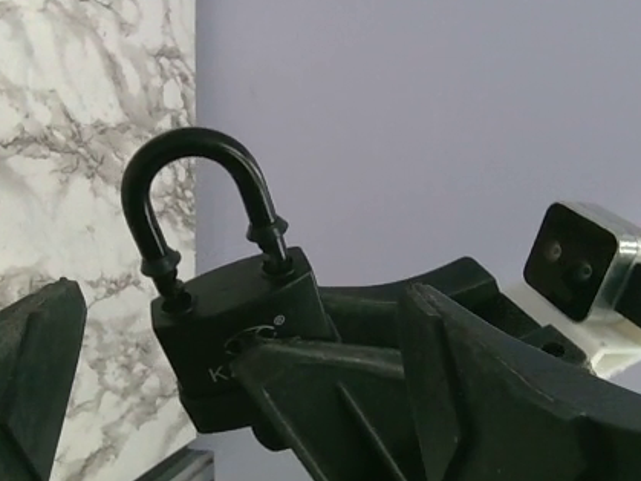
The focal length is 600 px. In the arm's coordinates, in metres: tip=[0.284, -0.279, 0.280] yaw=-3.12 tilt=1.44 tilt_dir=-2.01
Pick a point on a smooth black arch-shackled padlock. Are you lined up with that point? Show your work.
Smooth black arch-shackled padlock: at (266, 293)
Spot straight below the gripper: left of the image
Error right in the image ≈ 0.032 m
Error up in the image ≈ 0.005 m
Image right, in the arm's axes = (cos(yaw), sin(yaw)) = (cos(-3.12), sin(-3.12)) = (-1.000, -0.022)
Image up, in the arm's axes = (-sin(yaw), cos(yaw)) = (0.022, -1.000)
Move = error right × image right + error up × image up = 0.032 × (-1.000, -0.022) + 0.005 × (0.022, -1.000) = (-0.032, -0.006) m
Goal = tip + move = (0.284, -0.279) + (-0.032, -0.006) = (0.252, -0.285) m
Distance to move = √((-0.032)² + (-0.006)²) = 0.033 m
Lined up (within 0.02 m)? 0.033 ≥ 0.02, so no
